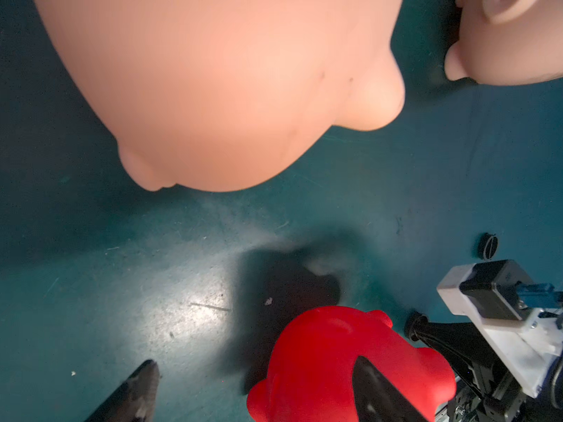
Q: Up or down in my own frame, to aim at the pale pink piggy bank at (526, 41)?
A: up
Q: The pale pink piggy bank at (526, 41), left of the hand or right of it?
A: right
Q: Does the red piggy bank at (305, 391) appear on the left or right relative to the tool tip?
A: right
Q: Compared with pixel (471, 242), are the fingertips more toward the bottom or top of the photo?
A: bottom
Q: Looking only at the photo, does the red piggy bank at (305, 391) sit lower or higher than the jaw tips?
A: lower
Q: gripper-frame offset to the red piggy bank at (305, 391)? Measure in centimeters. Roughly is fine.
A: 3 centimetres to the right, then 5 centimetres down, then 2 centimetres forward
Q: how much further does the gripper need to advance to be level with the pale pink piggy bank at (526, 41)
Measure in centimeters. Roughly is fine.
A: 13 centimetres
